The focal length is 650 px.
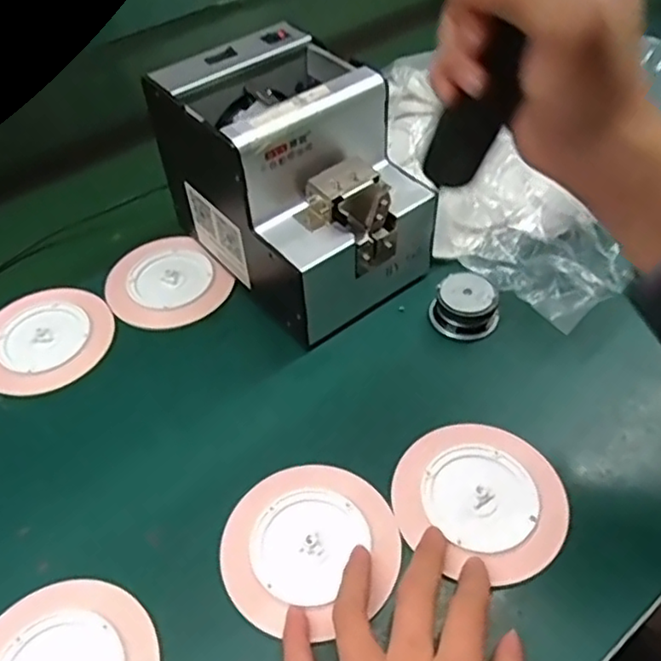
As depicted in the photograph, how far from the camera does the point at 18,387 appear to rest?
461 mm

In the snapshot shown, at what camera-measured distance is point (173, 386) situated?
46.0cm

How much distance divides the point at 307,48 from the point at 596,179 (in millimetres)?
278

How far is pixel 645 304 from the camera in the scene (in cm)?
28.1

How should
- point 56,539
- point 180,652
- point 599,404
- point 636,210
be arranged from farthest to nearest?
1. point 599,404
2. point 56,539
3. point 180,652
4. point 636,210

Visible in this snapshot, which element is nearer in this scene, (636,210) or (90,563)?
(636,210)

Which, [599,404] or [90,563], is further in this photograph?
[599,404]

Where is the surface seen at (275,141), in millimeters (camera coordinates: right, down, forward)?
(-35, -120, 413)

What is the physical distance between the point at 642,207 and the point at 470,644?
0.707 feet

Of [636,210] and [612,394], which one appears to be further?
[612,394]

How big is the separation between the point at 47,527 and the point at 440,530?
0.237m

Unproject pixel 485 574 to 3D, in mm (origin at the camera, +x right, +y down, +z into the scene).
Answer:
(83, 131, 351)

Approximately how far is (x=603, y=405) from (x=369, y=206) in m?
0.208

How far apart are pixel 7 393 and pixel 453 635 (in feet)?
1.118

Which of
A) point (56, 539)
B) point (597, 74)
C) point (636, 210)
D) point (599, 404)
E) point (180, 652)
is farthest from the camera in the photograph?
point (599, 404)

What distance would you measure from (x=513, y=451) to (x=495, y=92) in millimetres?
216

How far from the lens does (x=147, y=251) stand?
54.6 centimetres

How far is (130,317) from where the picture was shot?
19.71 inches

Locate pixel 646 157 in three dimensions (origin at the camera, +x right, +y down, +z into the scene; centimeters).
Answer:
(13.5, -7.4, 27.9)

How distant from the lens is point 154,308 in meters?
0.504

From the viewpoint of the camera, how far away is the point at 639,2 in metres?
0.261

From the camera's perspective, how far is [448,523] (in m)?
0.379

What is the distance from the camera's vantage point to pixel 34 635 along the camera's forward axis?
349 millimetres
